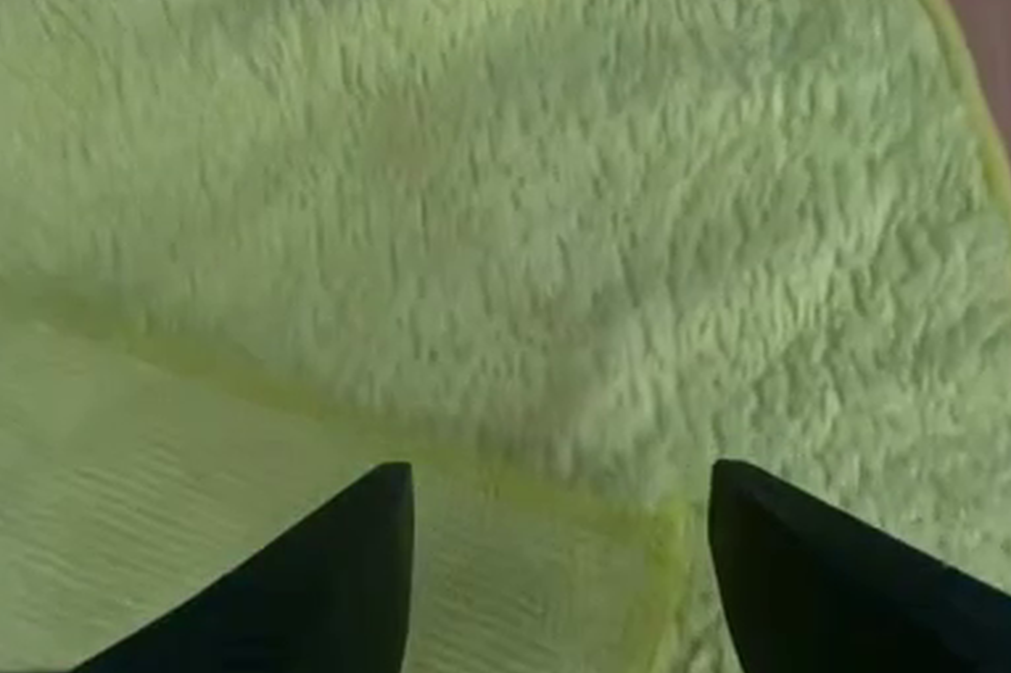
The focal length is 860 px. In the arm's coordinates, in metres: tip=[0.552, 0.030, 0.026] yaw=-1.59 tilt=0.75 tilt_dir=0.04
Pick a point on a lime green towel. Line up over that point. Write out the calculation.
Lime green towel: at (201, 188)
Where the gripper would land: (565, 531)
Gap right in the image ≈ -0.062 m
Gap up in the image ≈ 0.061 m
Image right, in the arm's axes = (cos(yaw), sin(yaw)) = (cos(-1.59), sin(-1.59)) = (-0.019, -1.000)
Image up, in the arm's axes = (-sin(yaw), cos(yaw)) = (1.000, -0.019)
Move = gap right * image right + gap up * image up = -0.062 * (-0.019, -1.000) + 0.061 * (1.000, -0.019) = (0.062, 0.061) m
Goal = tip + move = (0.552, 0.030) + (0.062, 0.061) = (0.614, 0.091) m
Length of the move = sqrt(0.062^2 + 0.061^2) = 0.087 m
Lined up before the move (within 0.02 m)? 0.087 >= 0.02, so no
